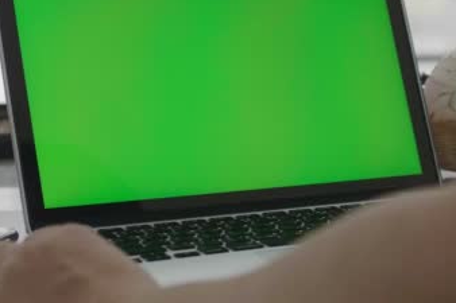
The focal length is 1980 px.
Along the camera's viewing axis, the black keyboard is 1.6 m out.
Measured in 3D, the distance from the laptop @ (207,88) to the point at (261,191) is 0.1 m.
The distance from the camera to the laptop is 1.7 m.
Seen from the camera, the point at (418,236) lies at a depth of 1.0 m.
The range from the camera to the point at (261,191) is 1.7 m.
